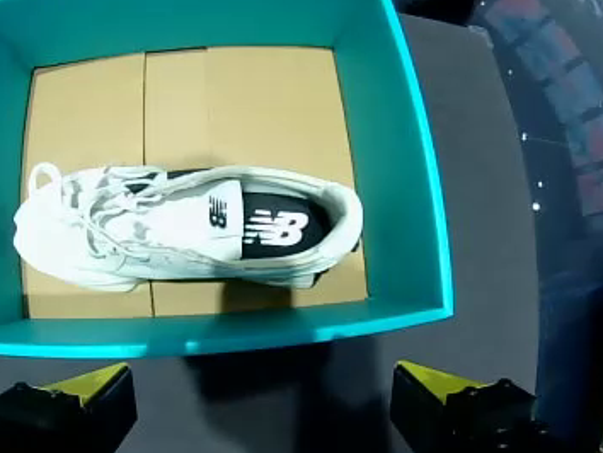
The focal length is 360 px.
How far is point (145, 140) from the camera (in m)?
0.339
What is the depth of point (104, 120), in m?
0.336
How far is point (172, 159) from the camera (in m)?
0.341
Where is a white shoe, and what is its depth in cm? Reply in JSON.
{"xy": [186, 222], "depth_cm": 24.0}
